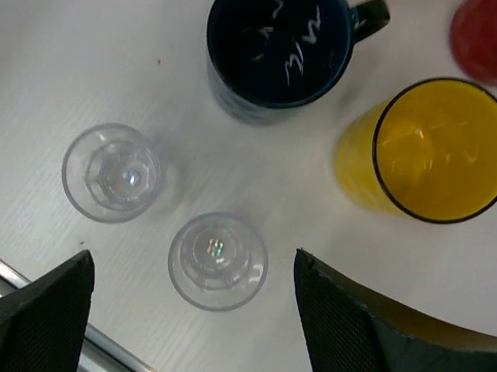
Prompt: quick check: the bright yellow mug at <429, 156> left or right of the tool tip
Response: Right

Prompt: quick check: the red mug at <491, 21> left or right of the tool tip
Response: Right

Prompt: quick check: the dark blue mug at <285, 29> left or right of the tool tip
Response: Right

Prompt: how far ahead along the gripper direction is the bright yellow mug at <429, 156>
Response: 0.146 m

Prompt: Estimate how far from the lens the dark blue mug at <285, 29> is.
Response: 0.289 m

